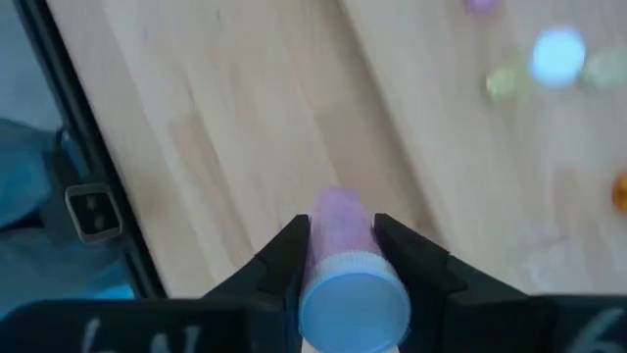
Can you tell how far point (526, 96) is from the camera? 9.0 in
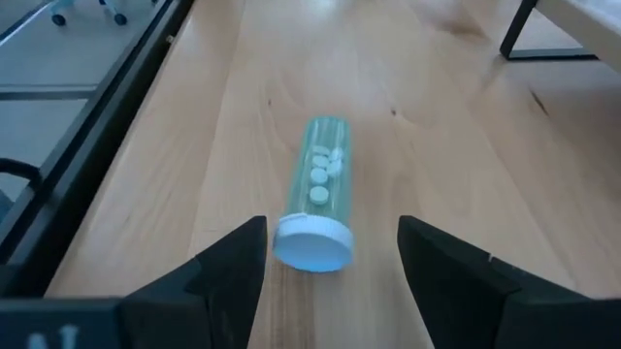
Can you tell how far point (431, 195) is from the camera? 5.5 in
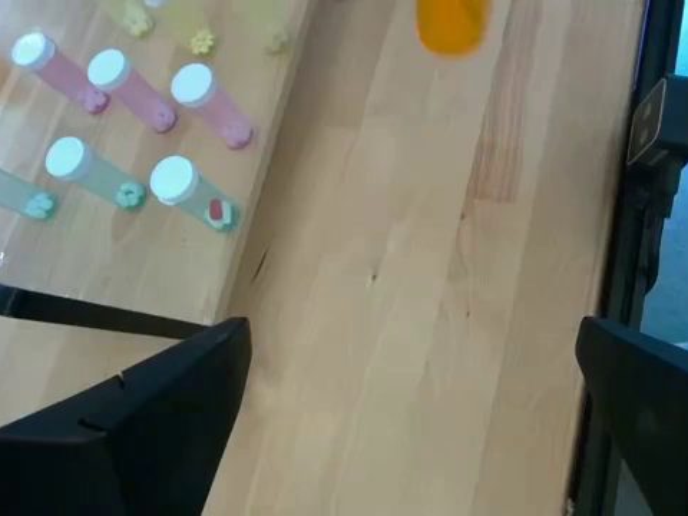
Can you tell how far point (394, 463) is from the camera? 11.6 in
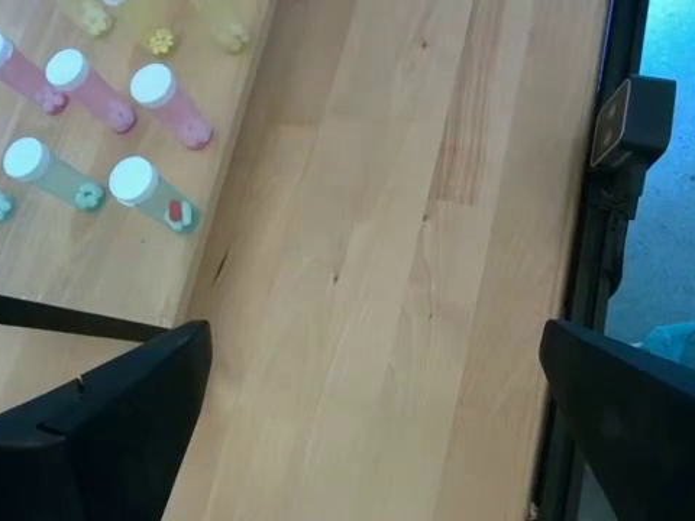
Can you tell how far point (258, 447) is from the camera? 12.1 in
